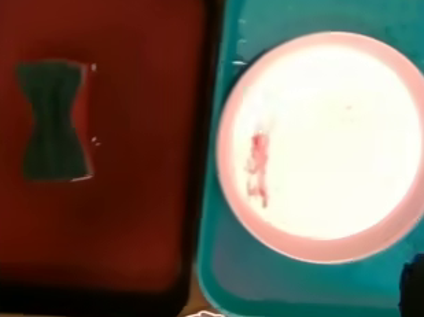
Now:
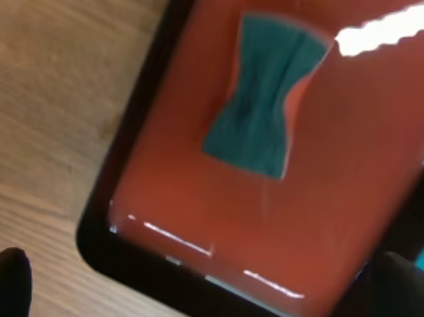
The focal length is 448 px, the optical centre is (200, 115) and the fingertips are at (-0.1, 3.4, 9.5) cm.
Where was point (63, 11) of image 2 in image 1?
out of view
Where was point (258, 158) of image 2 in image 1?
[63, 168]
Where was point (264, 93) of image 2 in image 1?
[48, 118]
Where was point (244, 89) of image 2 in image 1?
[37, 120]
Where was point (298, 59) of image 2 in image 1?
[66, 86]
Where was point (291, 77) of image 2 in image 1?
[65, 99]
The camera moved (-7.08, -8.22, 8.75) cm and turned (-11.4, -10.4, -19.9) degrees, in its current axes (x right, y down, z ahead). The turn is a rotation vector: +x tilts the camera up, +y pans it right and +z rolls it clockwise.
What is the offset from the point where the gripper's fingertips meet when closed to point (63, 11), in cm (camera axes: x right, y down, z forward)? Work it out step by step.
Same point in image 1: out of view, so can't triangulate
Estimated depth ~ 29.0 cm
Right of the camera = (x - centre x) * depth / focal length = (63 - 200) * 29.0 / 448 = -8.9 cm
Down from the camera = (y - centre y) * depth / focal length = (11 - 115) * 29.0 / 448 = -6.7 cm
Offset = (right, down, depth) - fingertips = (-8.9, -6.7, 29.0) - (-0.1, 3.4, 9.5) = (-8.8, -10.1, 19.5) cm
Between the fingers? no
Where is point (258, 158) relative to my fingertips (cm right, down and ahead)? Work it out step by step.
Same point in image 1: (63, 168)
Lens distortion: small
Without the rotation = (63, 168) rotated by (11.4, 10.4, 19.9) degrees = (152, 45)
Disparity in y = 45 - 158 = -113 px
Pixels from centre = 45 - 115 = -70 px
Depth = (focal length * move down - pixels from centre * move ahead) / disparity = (448 * (-8.22) - (-70) * 8.75) / (-113) = (-3682.56 - (-612.5)) / (-113) = -3070.06 / (-113) = 27.2 cm
Right of the camera = (x - centre x) * depth / focal length = (258 - 200) * 27.2 / 448 = 3.5 cm
Down from the camera = (y - centre y) * depth / focal length = (158 - 115) * 27.2 / 448 = 2.6 cm
Offset = (right, down, depth) - fingertips = (3.5, 2.6, 27.2) - (-0.1, 3.4, 9.5) = (3.6, -0.8, 17.7) cm
Between the fingers? no
